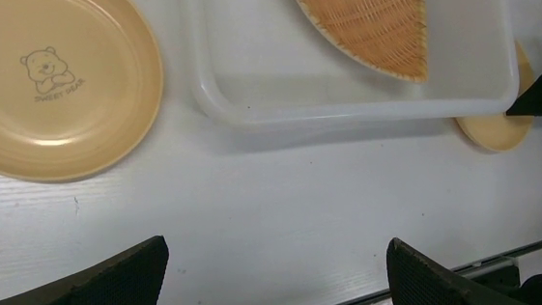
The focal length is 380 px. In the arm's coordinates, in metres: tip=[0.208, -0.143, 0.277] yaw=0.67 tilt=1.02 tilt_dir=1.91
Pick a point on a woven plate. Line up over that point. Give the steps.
Woven plate: at (368, 8)
Going straight down, the gripper lands at: (161, 229)
Gap right in the picture ≈ 0.234 m
Gap up in the picture ≈ 0.278 m
Picture right, in the arm's axes = (cos(yaw), sin(yaw)) = (cos(0.67), sin(0.67)) = (0.784, 0.621)
Picture up, in the arm's axes = (-sin(yaw), cos(yaw)) = (-0.621, 0.784)
Move = gap right × picture right + gap up × picture up = 0.234 × (0.784, 0.621) + 0.278 × (-0.621, 0.784) = (0.011, 0.363) m
New position = tip + move = (0.208, -0.143) + (0.011, 0.363) = (0.219, 0.220) m
Distance to move = √(0.011² + 0.363²) = 0.363 m
Lined up before moving (within 0.02 m)? 0.363 ≥ 0.02, so no
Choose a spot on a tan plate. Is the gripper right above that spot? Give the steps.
Tan plate: at (71, 80)
Going straight down, the gripper lands at: (161, 229)
Gap right in the picture ≈ -0.085 m
Gap up in the picture ≈ 0.136 m
Picture right, in the arm's axes = (cos(yaw), sin(yaw)) = (cos(0.67), sin(0.67)) = (0.784, 0.621)
Picture up, in the arm's axes = (-sin(yaw), cos(yaw)) = (-0.621, 0.784)
Move = gap right × picture right + gap up × picture up = -0.085 × (0.784, 0.621) + 0.136 × (-0.621, 0.784) = (-0.151, 0.054) m
New position = tip + move = (0.208, -0.143) + (-0.151, 0.054) = (0.057, -0.089) m
Distance to move = √((-0.151)² + 0.054²) = 0.160 m
Lined up (within 0.02 m)? 0.160 ≥ 0.02, so no
